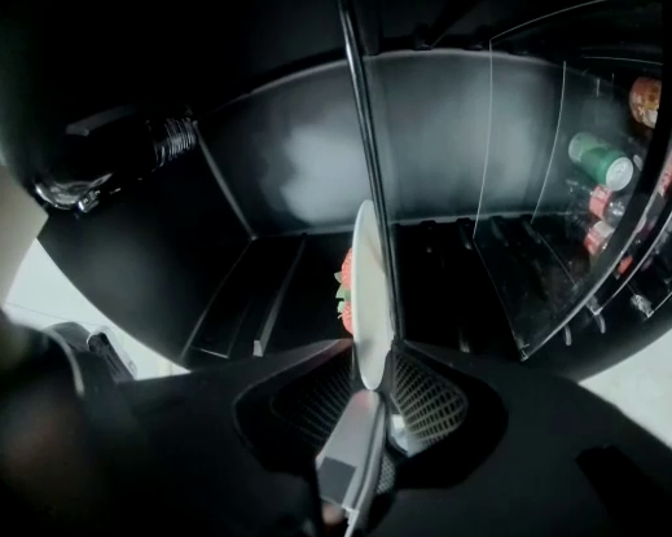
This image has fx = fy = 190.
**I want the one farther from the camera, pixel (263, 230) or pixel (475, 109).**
Pixel (263, 230).

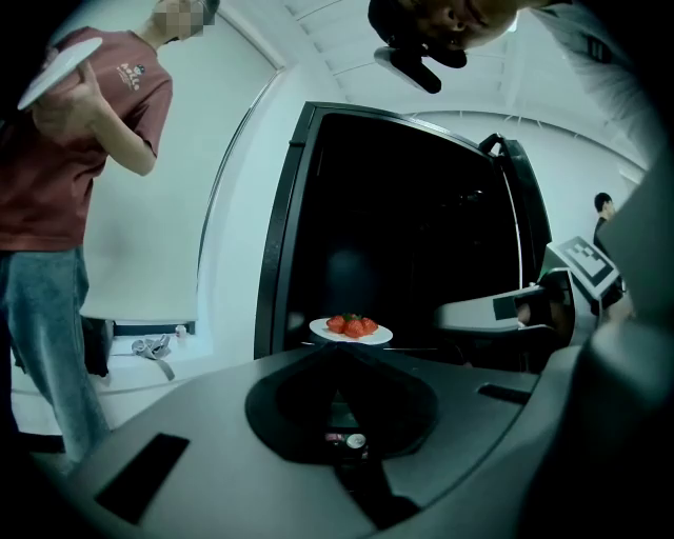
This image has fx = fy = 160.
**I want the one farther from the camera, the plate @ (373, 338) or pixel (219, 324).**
Pixel (219, 324).

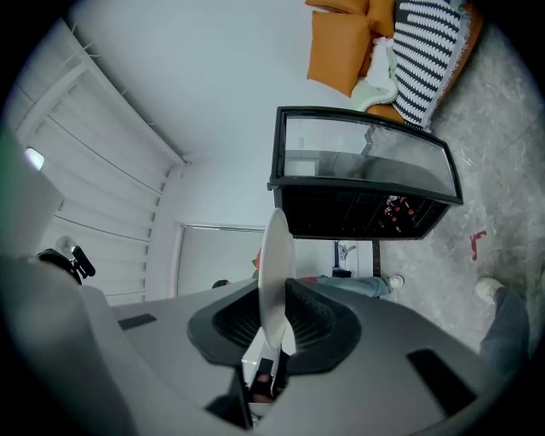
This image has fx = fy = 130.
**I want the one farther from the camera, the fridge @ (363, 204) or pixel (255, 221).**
Pixel (255, 221).

